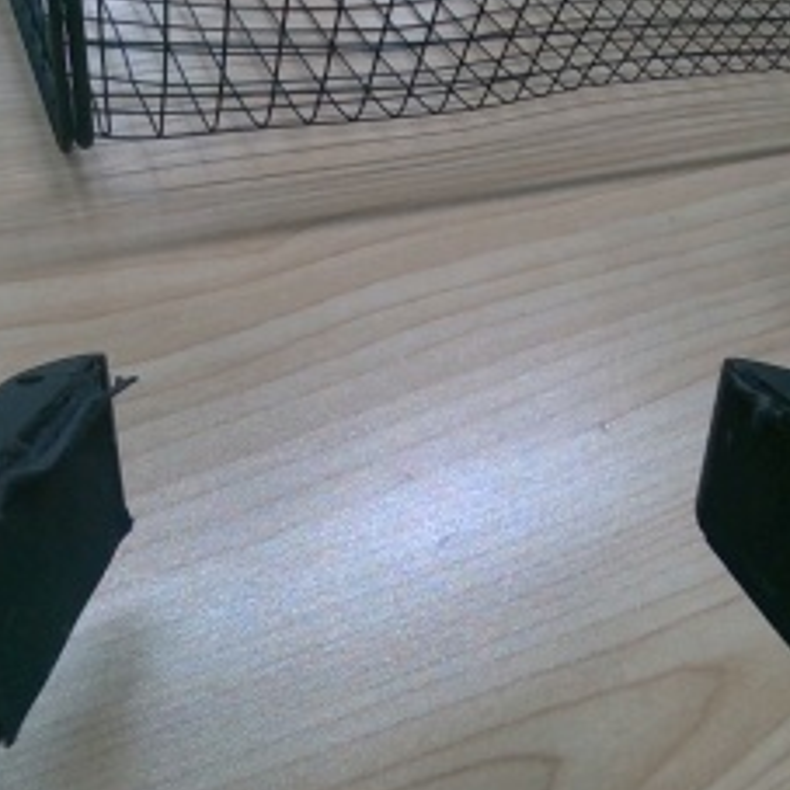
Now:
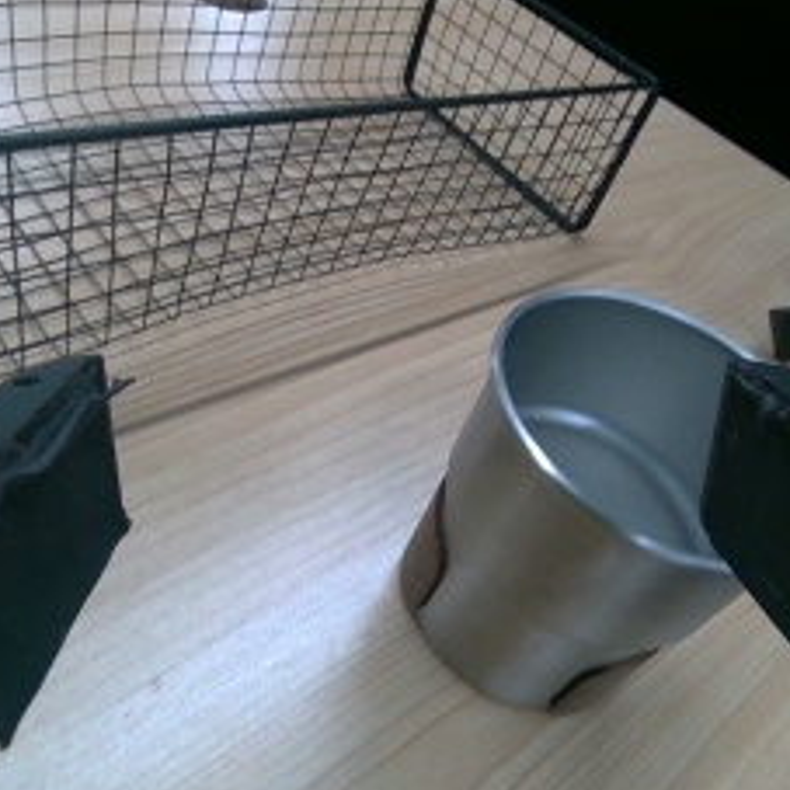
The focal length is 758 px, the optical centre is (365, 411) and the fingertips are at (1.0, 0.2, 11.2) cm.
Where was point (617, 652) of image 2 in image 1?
out of view
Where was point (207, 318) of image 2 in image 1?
[592, 100]
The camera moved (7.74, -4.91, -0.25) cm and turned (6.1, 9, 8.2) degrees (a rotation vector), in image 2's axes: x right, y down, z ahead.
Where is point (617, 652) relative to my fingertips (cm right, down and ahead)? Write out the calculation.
In image 1: out of view, so can't triangulate
Depth by eye ≈ 16.4 cm
Right of the camera = (x - centre x) · depth / focal length = (617 - 365) · 16.4 / 758 = 5.5 cm
Down from the camera = (y - centre y) · depth / focal length = (652 - 411) · 16.4 / 758 = 5.2 cm
Offset = (right, down, depth) - fingertips = (5.5, 5.2, 16.4) - (1.0, 0.2, 11.2) = (4.5, 5.0, 5.2) cm
If I closed now, would that point be between the fingertips? no
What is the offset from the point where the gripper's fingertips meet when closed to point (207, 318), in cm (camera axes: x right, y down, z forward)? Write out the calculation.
In image 1: (592, 100)
Lens distortion: small
Without the rotation = (592, 100) rotated by (-6.1, -9, -8.2) degrees = (424, 179)
Shift in x = 424 - 207 = 217 px
Pixels from centre = 424 - 365 = 59 px
Depth = (focal length · move right - pixels from centre · move ahead) / shift = (758 · 7.74 - 59 · (-0.25)) / 217 = (5866.92 - (-14.75)) / 217 = 5881.67 / 217 = 27.1 cm
Right of the camera = (x - centre x) · depth / focal length = (207 - 365) · 27.1 / 758 = -5.6 cm
Down from the camera = (y - centre y) · depth / focal length = (318 - 411) · 27.1 / 758 = -3.3 cm
Offset = (right, down, depth) - fingertips = (-5.6, -3.3, 27.1) - (1.0, 0.2, 11.2) = (-6.6, -3.5, 15.9) cm
If I closed now, would that point be between the fingertips? no
